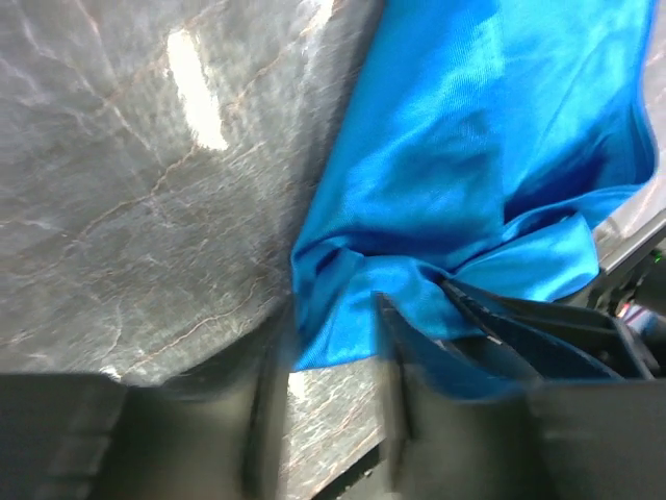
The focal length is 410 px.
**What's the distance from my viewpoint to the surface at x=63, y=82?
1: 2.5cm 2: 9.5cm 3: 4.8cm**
2

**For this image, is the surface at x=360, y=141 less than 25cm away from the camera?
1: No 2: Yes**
2

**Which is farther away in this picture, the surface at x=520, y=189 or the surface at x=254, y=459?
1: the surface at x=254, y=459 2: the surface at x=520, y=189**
2

